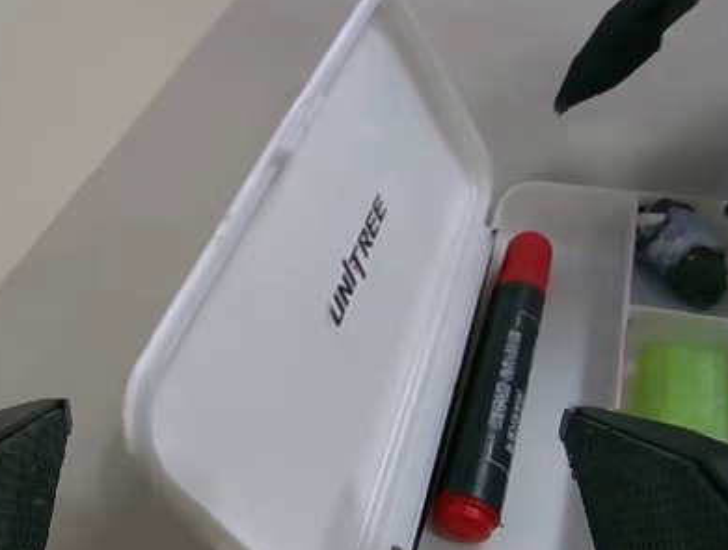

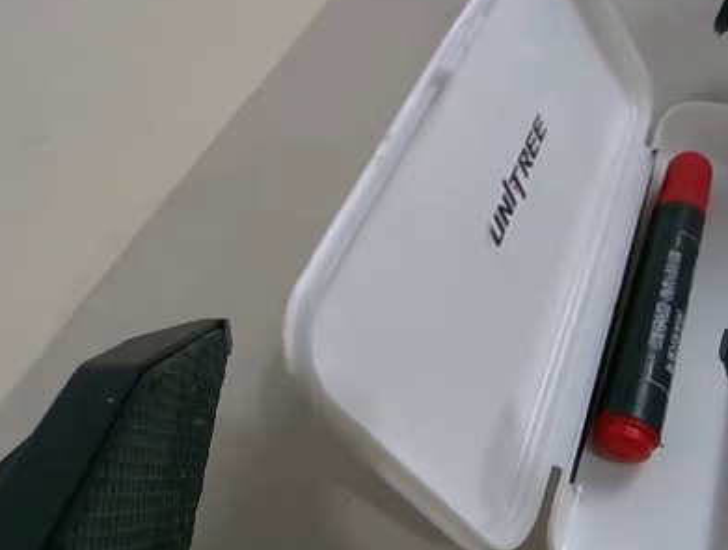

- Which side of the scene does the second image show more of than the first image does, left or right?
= left
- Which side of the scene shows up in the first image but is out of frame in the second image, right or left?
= right
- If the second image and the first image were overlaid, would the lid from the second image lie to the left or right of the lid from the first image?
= right
